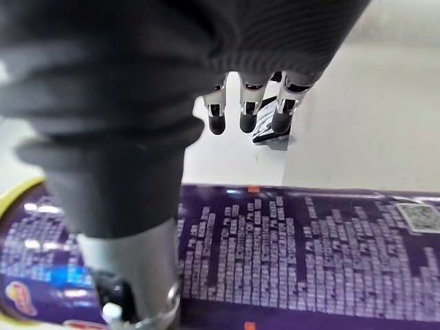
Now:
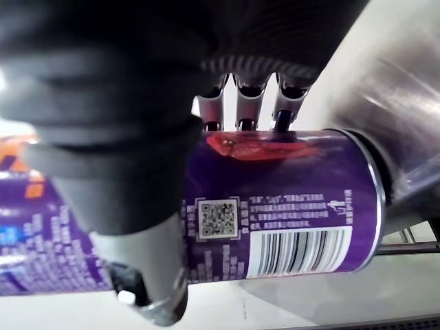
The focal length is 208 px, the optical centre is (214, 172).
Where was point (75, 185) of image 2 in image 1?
on the gripper
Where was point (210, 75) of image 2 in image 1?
on the gripper
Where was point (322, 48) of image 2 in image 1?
on the gripper
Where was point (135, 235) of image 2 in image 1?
on the gripper
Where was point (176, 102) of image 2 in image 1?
on the gripper
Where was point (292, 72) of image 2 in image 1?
on the gripper
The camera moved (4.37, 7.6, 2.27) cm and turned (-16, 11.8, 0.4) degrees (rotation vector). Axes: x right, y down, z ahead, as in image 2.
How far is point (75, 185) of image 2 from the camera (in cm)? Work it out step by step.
Match in image 1: it moves with the camera, so can't triangulate
Depth ≈ 5.3 cm
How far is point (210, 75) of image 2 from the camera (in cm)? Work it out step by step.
Match in image 1: it moves with the camera, so can't triangulate
Depth ≈ 5.7 cm
